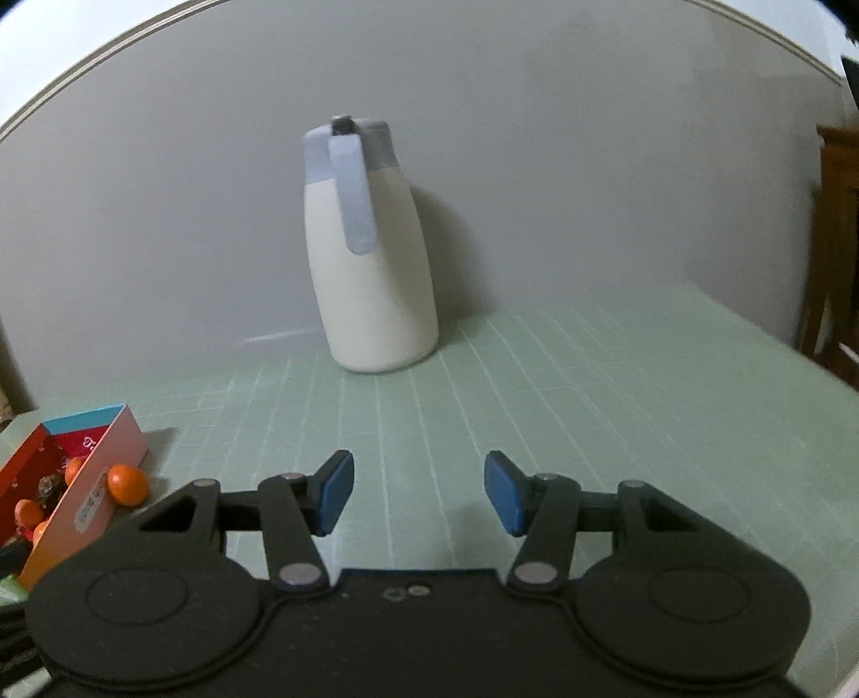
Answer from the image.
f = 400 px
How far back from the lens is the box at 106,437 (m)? 0.283 meters.
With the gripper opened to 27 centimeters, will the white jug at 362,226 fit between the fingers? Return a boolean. True
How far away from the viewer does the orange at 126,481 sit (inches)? 10.4 inches.
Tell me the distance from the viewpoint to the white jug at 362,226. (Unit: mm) 315 millimeters.
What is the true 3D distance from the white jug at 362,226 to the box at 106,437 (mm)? 306 millimeters.
